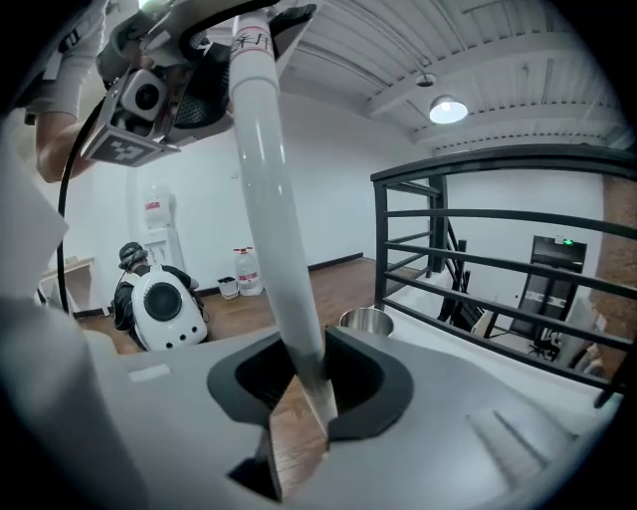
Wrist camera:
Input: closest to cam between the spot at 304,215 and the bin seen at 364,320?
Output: the bin seen at 364,320
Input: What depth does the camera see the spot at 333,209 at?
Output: approximately 2.185 m
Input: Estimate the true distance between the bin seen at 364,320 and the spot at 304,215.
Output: approximately 1.578 m
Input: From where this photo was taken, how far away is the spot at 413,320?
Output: approximately 0.799 m
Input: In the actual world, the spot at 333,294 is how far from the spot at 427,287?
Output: approximately 0.947 m
